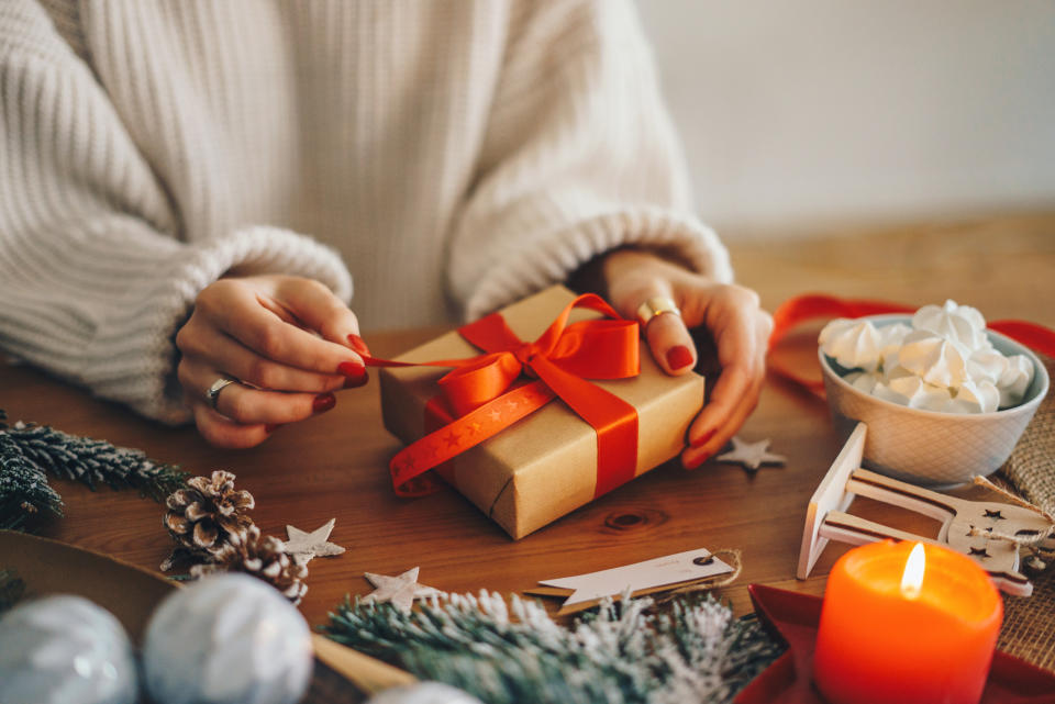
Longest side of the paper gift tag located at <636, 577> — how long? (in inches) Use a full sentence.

In real life, the paper gift tag located at <636, 577> is about 3.8 inches long.

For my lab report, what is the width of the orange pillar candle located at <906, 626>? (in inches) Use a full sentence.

The physical width of the orange pillar candle located at <906, 626> comes out to 2.9 inches.

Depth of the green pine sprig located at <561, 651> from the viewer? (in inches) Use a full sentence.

The distance between the camera and the green pine sprig located at <561, 651> comes out to 16.0 inches.

